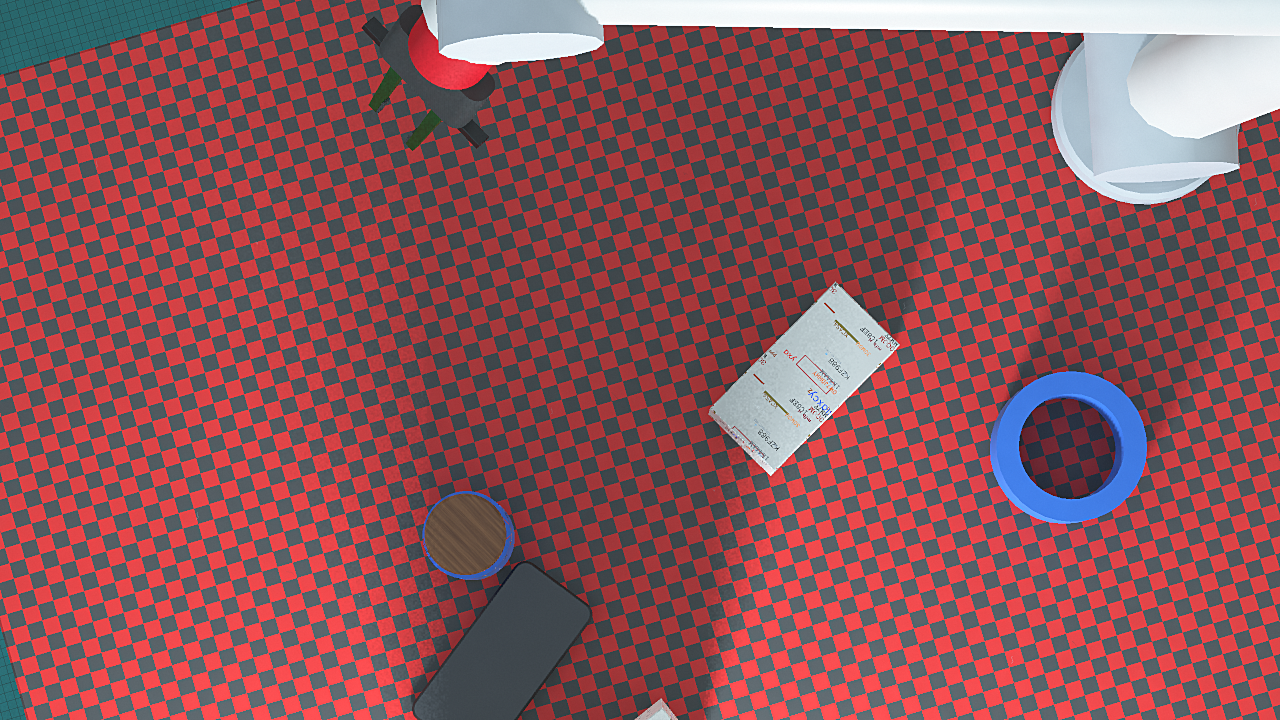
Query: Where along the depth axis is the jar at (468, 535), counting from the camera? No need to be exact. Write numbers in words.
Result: eight feet
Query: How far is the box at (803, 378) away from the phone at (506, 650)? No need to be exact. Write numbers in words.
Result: one foot
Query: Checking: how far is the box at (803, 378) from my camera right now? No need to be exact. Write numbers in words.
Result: eight feet
